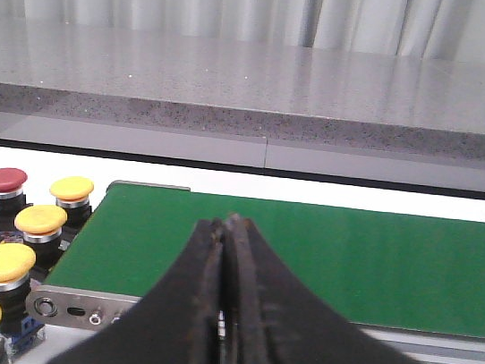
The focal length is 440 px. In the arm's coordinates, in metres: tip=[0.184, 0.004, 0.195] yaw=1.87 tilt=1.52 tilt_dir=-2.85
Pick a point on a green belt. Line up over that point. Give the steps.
Green belt: pixel (312, 258)
Spot straight below the gripper: below the picture
Gap right in the picture: about 0.084 m
Gap up in the picture: about 0.184 m
Picture right, in the arm's axes = (cos(yaw), sin(yaw)) = (cos(1.87), sin(1.87)) = (-0.295, 0.956)
Picture up, in the arm's axes = (-sin(yaw), cos(yaw)) = (-0.956, -0.295)
Move = gap right * picture right + gap up * picture up = 0.084 * (-0.295, 0.956) + 0.184 * (-0.956, -0.295) = (-0.201, 0.026) m
Goal = tip + move = (0.184, 0.004) + (-0.201, 0.026) = (-0.017, 0.030) m
Distance to move = sqrt((-0.201)^2 + 0.026^2) = 0.203 m
Lined up before moving (within 0.02 m)? 0.203 >= 0.02, so no
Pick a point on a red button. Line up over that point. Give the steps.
Red button: pixel (4, 181)
Spot straight below the gripper: below the picture
Gap right in the picture: about -0.182 m
Gap up in the picture: about 0.264 m
Picture right, in the arm's axes = (cos(yaw), sin(yaw)) = (cos(1.87), sin(1.87)) = (-0.295, 0.956)
Picture up, in the arm's axes = (-sin(yaw), cos(yaw)) = (-0.956, -0.295)
Move = gap right * picture right + gap up * picture up = -0.182 * (-0.295, 0.956) + 0.264 * (-0.956, -0.295) = (-0.199, -0.252) m
Goal = tip + move = (0.184, 0.004) + (-0.199, -0.252) = (-0.015, -0.248) m
Distance to move = sqrt((-0.199)^2 + (-0.252)^2) = 0.321 m
Lined up before moving (within 0.02 m)? 0.321 >= 0.02, so no
